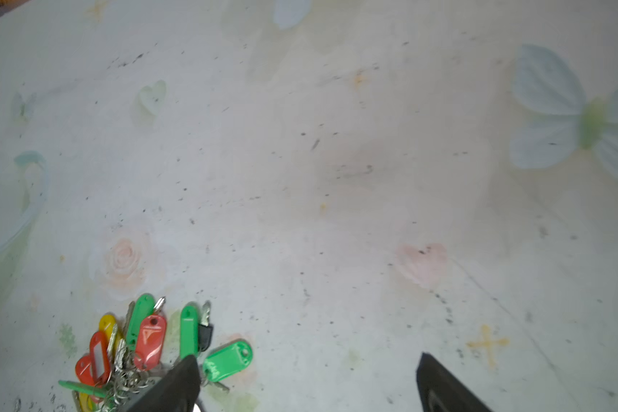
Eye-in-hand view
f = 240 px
Between the red tag @ (153, 325) and the image centre, which has the larger pixel x-coordinate, the object or the centre?
Answer:
the centre
Would pulling the red tag @ (153, 325) to the left bring it closer to the centre of the photo?
Answer:
no
